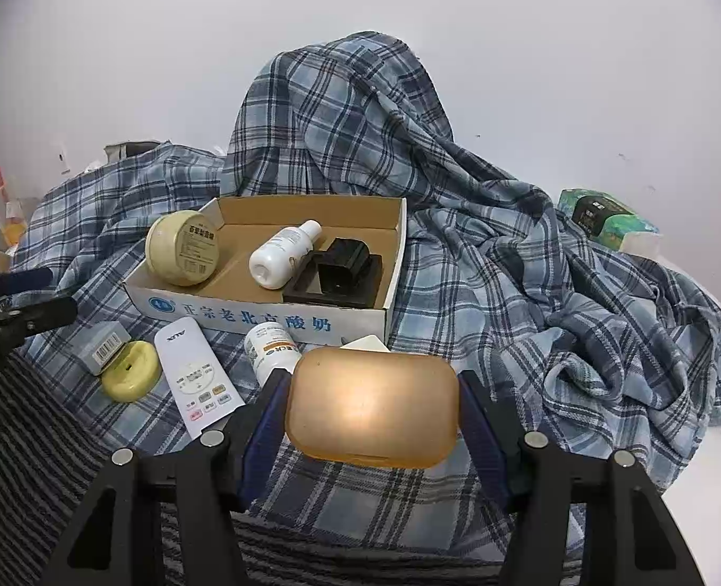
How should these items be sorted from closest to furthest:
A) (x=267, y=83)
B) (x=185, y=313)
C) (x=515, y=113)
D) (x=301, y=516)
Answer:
1. (x=301, y=516)
2. (x=185, y=313)
3. (x=267, y=83)
4. (x=515, y=113)

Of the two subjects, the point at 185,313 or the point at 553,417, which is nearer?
the point at 553,417

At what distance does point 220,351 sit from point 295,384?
0.503 ft

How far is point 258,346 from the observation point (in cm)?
19.5

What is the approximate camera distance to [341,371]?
108 millimetres

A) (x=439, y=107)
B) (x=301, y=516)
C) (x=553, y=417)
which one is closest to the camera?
(x=301, y=516)

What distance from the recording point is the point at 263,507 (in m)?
0.140

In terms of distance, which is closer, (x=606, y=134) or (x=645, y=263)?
(x=645, y=263)

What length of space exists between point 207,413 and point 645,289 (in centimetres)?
41.4

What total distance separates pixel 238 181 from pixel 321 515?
0.367 meters

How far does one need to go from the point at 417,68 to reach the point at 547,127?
8.95 inches

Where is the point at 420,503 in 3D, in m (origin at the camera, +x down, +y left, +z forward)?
(0.109, -0.030, 0.140)

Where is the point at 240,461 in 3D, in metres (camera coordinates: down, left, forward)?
(0.041, 0.030, 0.068)

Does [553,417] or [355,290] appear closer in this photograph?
[553,417]

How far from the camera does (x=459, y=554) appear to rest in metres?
0.111

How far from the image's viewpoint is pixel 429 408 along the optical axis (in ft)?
0.330

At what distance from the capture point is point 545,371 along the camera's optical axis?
0.574ft

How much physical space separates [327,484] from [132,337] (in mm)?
222

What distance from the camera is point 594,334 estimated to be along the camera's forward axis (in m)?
0.173

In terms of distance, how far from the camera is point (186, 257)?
26.7 centimetres

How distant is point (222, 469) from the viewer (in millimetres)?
66

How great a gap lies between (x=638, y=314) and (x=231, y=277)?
0.362 m

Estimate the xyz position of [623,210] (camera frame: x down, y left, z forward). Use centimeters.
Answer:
(-10.5, -33.6, 30.5)
